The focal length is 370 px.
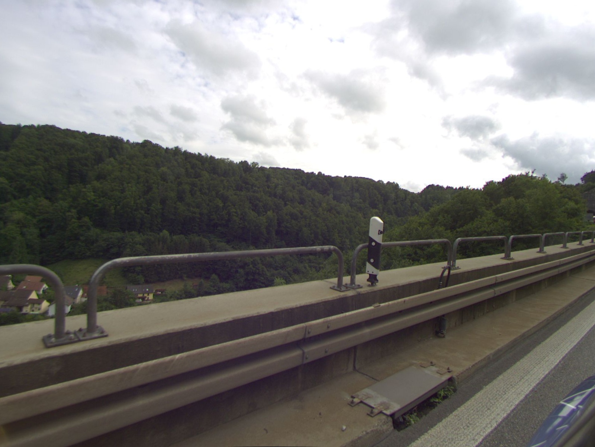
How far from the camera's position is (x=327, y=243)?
3284 mm

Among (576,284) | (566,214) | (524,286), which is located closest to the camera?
(524,286)

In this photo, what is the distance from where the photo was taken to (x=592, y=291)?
8122 millimetres

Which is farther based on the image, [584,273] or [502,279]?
[584,273]

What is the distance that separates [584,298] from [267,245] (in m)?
7.67

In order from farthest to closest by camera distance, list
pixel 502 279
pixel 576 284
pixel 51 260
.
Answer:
1. pixel 576 284
2. pixel 502 279
3. pixel 51 260

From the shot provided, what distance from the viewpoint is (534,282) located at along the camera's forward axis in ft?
24.1

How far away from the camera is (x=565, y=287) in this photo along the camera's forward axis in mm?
8236

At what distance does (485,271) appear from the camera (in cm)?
559

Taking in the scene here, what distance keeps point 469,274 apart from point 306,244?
316 centimetres

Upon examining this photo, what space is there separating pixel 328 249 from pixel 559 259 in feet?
23.0

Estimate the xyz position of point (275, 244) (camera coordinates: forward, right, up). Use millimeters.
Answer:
(2799, -174, -154)

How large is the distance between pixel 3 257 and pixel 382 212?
3.03m

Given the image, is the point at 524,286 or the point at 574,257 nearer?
the point at 524,286

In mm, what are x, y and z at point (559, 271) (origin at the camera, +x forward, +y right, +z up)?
(8177, 5523, -979)

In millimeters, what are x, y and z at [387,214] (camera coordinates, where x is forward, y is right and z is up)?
(3643, 870, 90)

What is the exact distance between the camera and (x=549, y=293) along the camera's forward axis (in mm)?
7449

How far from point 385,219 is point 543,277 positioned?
524 cm

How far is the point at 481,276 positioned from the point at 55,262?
5323mm

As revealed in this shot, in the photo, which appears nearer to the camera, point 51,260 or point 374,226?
point 51,260

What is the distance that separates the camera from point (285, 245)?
2.97 metres

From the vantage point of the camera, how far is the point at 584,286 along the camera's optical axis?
8.53 metres

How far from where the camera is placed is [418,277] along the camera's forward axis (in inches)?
3203
